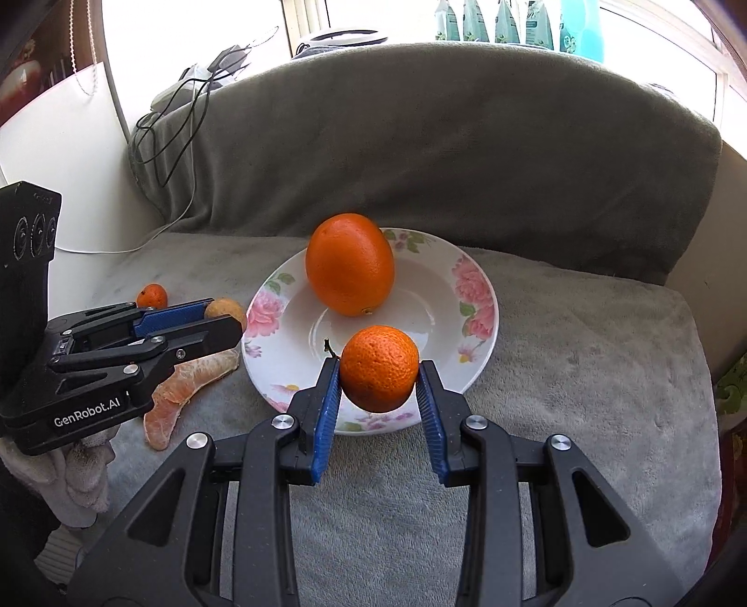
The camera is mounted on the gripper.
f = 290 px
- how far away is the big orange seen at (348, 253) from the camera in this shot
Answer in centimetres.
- Approximately 18.9 centimetres
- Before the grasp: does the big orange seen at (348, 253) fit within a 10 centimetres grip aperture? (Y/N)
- Y
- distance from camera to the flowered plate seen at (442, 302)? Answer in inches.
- Approximately 8.3 inches
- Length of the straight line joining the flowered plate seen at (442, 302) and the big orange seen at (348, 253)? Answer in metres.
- Approximately 0.078 metres
